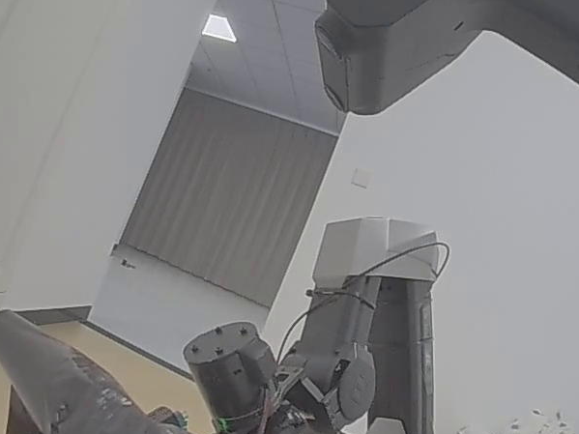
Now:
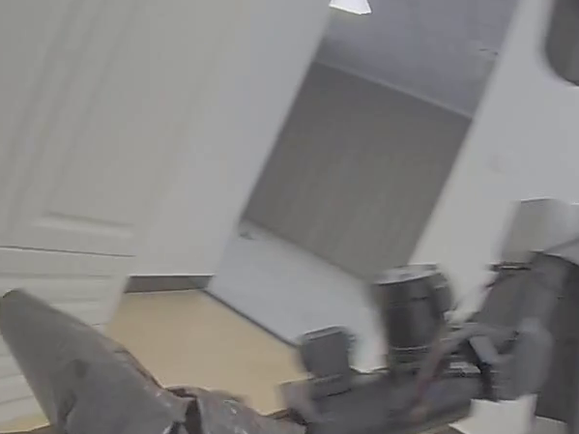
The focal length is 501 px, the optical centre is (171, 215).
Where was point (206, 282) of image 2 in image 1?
[85, 313]
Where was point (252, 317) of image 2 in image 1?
[135, 345]
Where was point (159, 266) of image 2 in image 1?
[32, 300]
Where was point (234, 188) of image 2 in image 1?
[108, 217]
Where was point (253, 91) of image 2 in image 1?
[123, 120]
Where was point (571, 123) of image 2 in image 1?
[428, 138]
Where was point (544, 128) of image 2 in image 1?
[403, 144]
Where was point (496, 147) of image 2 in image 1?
[358, 165]
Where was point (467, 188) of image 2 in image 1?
[333, 205]
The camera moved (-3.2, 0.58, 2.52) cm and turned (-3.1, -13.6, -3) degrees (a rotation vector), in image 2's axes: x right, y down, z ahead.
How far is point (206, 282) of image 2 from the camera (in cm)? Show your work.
Match in image 1: (85, 313)
Lens distortion: small
Corrected for the turn = (85, 313) rotated by (3.1, 13.6, 3) degrees = (201, 282)
Parallax in x = 201 - 206 = -5 px, too small to triangulate
Depth by eye ≈ 298.9 cm
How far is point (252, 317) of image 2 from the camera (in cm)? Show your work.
Match in image 1: (135, 345)
Lens distortion: small
Corrected for the turn = (135, 345) rotated by (3.1, 13.6, 3) degrees = (248, 319)
Parallax in x = 248 - 252 = -4 px, too small to triangulate
Depth by eye ≈ 282.0 cm
